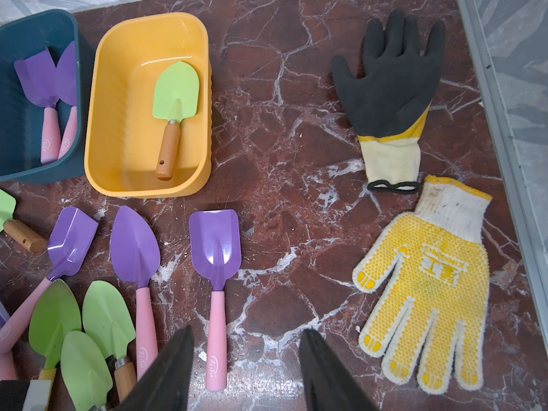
Question: Moving forward 38 centimeters along where it's aimed, does the hand stay short of the green shovel at column 57, row 317?
Answer: no

Question: how much further forward from fingertips to the yellow glove at column 432, row 307
Answer: 13.6 centimeters

Question: Compute the lateral displacement of the yellow glove at column 432, row 307 from the center of the fingertips.
Answer: right by 22.2 centimeters

